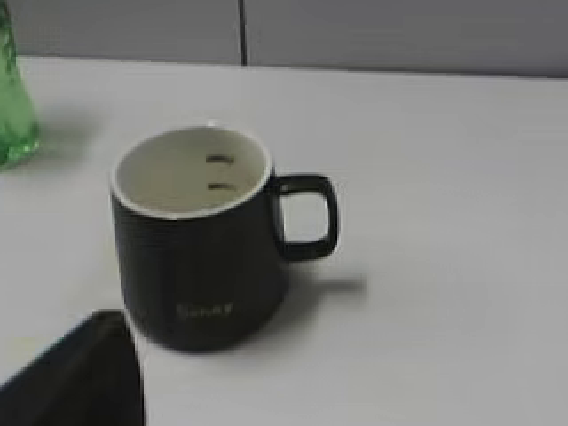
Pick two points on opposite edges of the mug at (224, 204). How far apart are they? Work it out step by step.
True size ≈ 11.4 cm
Edges: (214, 125), (241, 338)
Apparent size = √((241 − 214)² + (338 − 125)²) = 215 px
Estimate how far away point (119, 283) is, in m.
0.49
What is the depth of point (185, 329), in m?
0.44
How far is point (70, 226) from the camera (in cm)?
52.7
